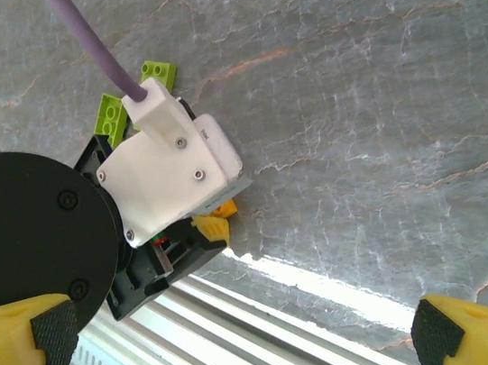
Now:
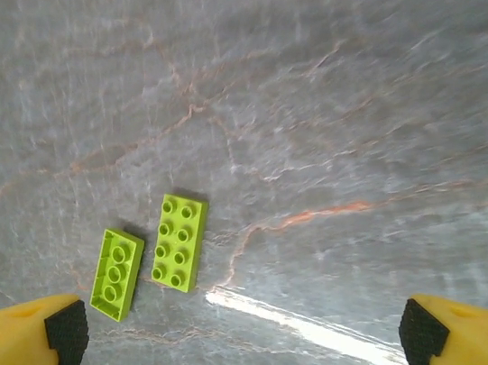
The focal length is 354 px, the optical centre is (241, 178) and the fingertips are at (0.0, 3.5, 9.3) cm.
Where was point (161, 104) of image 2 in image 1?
out of view
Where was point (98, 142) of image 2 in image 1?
[103, 32]
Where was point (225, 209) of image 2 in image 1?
[188, 69]
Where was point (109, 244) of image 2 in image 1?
[105, 107]
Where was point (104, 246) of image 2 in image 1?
[101, 107]
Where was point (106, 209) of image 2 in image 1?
[106, 84]
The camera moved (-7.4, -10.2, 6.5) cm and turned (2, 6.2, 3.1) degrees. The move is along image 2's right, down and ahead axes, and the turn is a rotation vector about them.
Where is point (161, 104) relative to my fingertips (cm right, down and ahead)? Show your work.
Match in image 1: out of view, so can't triangulate
Estimated depth ≈ 26.2 cm
Right of the camera = (x − centre x) × depth ÷ focal length = (161 − 241) × 26.2 ÷ 354 = -5.9 cm
Down from the camera = (y − centre y) × depth ÷ focal length = (104 − 178) × 26.2 ÷ 354 = -5.5 cm
Offset = (right, down, depth) − fingertips = (-5.9, -5.5, 26.2) − (0.0, 3.5, 9.3) = (-5.9, -9.0, 16.9) cm
Would closing now pinch that exact spot? no
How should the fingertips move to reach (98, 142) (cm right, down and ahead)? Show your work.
Match in image 1: (103, 32)
Lens distortion: small
Corrected for the turn = (103, 32) rotated by (-2, -6.2, -3.1) degrees = (51, 48)
Disparity in y = 48 − 142 = -94 px
Pixels from centre = 48 − 178 = -130 px
Depth = (focal length × move down − pixels from centre × move ahead) ÷ disparity = (354 × (-10.2) − (-130) × 6.5) ÷ (-94) = (-3610.8 − (-845)) ÷ (-94) = -2765.8 ÷ (-94) = 29.4 cm
Right of the camera = (x − centre x) × depth ÷ focal length = (98 − 241) × 29.4 ÷ 354 = -11.9 cm
Down from the camera = (y − centre y) × depth ÷ focal length = (142 − 178) × 29.4 ÷ 354 = -3.0 cm
Offset = (right, down, depth) − fingertips = (-11.9, -3.0, 29.4) − (0.0, 3.5, 9.3) = (-11.9, -6.5, 20.1) cm
Would closing now pinch that exact spot? no
